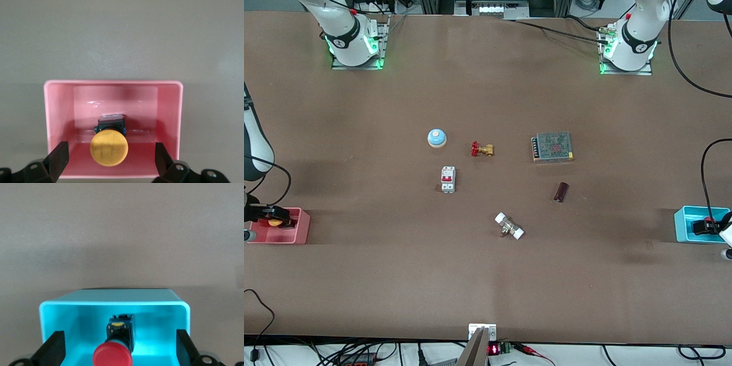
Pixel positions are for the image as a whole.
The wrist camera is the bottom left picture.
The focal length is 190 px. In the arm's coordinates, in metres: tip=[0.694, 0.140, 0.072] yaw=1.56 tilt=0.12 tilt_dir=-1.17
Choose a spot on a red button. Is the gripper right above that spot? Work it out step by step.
Red button: pixel (113, 359)
Spot straight below the gripper: (132, 302)
Gap right in the image ≈ -0.009 m
Gap up in the image ≈ -0.027 m
Image right, in the arm's axes = (cos(yaw), sin(yaw)) = (cos(1.56), sin(1.56)) = (0.011, 1.000)
Image up, in the arm's axes = (-sin(yaw), cos(yaw)) = (-1.000, 0.011)
Move = gap right × image right + gap up × image up = -0.009 × (0.011, 1.000) + (-0.027) × (-1.000, 0.011) = (0.027, -0.009) m
New position = tip + move = (0.694, 0.140) + (0.027, -0.009) = (0.721, 0.131) m
Distance to move = √(0.027² + (-0.009)²) = 0.028 m
Lined up (within 0.02 m)? 0.028 ≥ 0.02, so no
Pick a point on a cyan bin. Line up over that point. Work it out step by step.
Cyan bin: pixel (115, 296)
Spot straight below the gripper: (132, 302)
Gap right in the image ≈ -0.012 m
Gap up in the image ≈ 0.023 m
Image right, in the arm's axes = (cos(yaw), sin(yaw)) = (cos(1.56), sin(1.56)) = (0.011, 1.000)
Image up, in the arm's axes = (-sin(yaw), cos(yaw)) = (-1.000, 0.011)
Move = gap right × image right + gap up × image up = -0.012 × (0.011, 1.000) + 0.023 × (-1.000, 0.011) = (-0.023, -0.012) m
New position = tip + move = (0.694, 0.140) + (-0.023, -0.012) = (0.671, 0.128) m
Distance to move = √((-0.023)² + (-0.012)²) = 0.026 m
Already lined up (within 0.02 m)? 0.026 ≥ 0.02, so no
